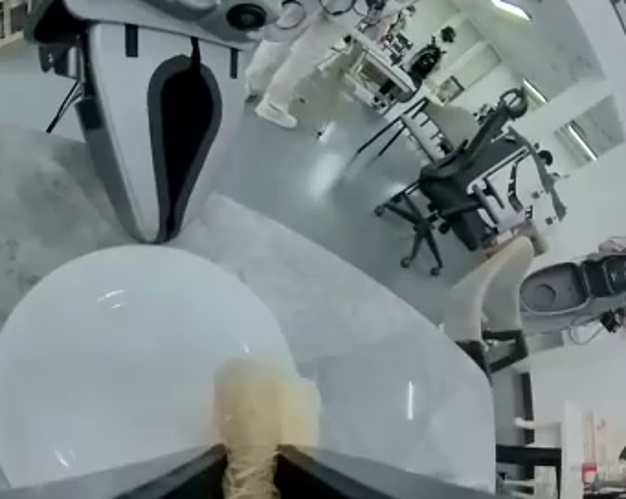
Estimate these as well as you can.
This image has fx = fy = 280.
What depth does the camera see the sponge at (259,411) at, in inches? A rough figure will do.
4 inches
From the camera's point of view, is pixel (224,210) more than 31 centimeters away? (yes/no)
No
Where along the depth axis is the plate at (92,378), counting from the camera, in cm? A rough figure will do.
9 centimeters
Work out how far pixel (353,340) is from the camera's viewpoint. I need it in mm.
214 millimeters
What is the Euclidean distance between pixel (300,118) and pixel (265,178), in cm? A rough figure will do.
85 centimeters
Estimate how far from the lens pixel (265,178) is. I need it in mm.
1457 millimeters
